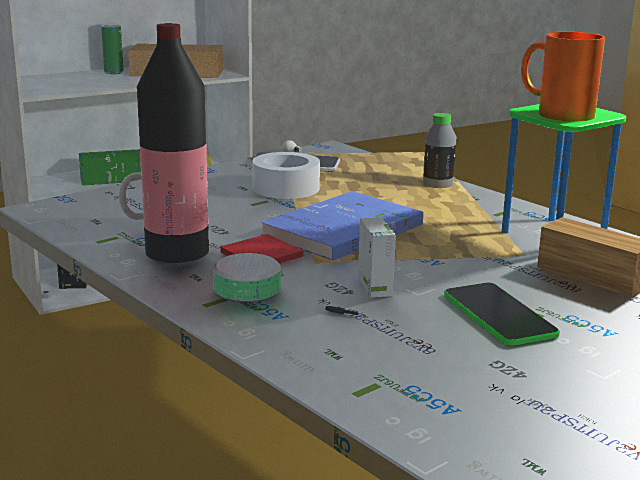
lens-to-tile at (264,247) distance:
1.30 metres
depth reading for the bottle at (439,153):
1.58 metres
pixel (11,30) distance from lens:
2.24 metres
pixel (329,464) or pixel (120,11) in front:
Pixel (329,464)
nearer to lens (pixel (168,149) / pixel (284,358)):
Pixel (284,358)
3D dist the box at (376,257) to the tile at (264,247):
0.21 metres
